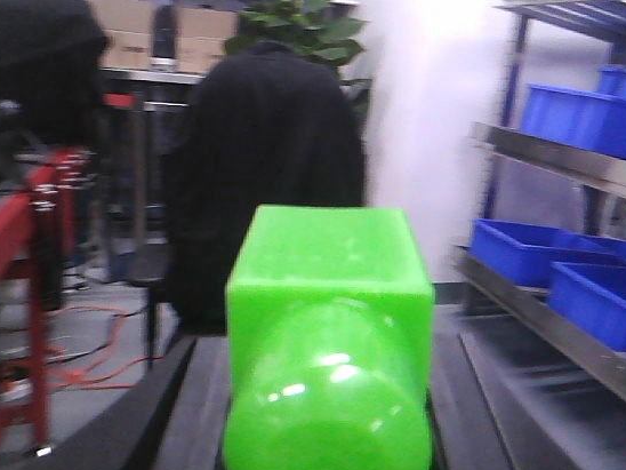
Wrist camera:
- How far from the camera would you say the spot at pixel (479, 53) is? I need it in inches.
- It's roughly 91.9 inches from the lens.
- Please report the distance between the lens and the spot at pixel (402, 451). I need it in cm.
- That's 7.3 centimeters.
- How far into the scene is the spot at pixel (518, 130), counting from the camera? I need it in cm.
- The spot at pixel (518, 130) sits about 208.2 centimeters away.
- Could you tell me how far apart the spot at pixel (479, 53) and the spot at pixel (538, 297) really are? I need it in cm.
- 102.9 centimeters
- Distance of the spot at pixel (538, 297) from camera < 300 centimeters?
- Yes.
